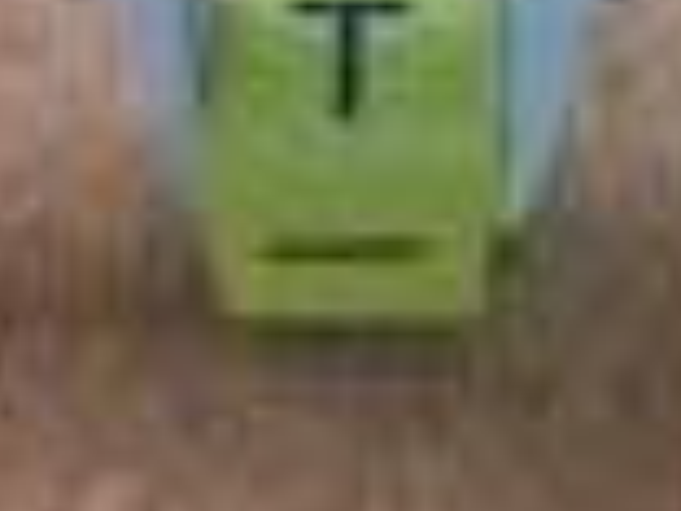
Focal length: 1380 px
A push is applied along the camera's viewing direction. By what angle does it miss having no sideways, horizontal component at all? 35 degrees
